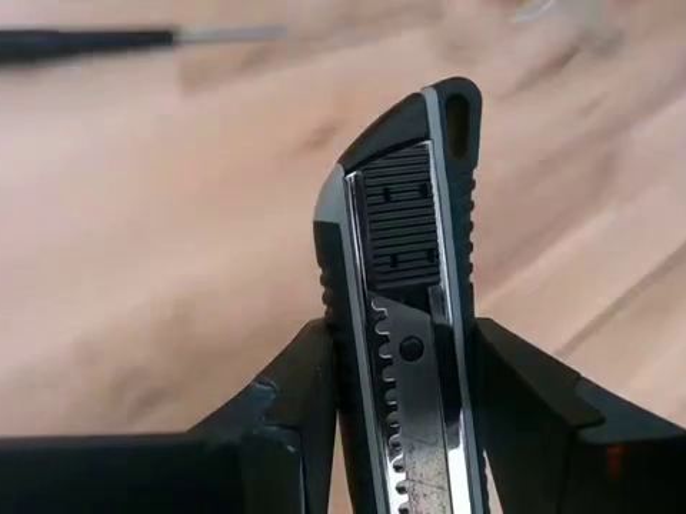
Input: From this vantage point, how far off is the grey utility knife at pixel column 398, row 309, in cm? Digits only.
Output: 9.0
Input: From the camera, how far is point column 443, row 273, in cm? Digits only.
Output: 9.1
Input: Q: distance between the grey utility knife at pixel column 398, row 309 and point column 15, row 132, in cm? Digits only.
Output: 20.5
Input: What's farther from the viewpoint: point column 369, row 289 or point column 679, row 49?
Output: point column 679, row 49
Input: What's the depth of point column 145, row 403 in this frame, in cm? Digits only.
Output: 18.9
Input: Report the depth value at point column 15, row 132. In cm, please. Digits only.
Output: 20.8
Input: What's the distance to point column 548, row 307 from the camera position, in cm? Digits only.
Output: 25.7
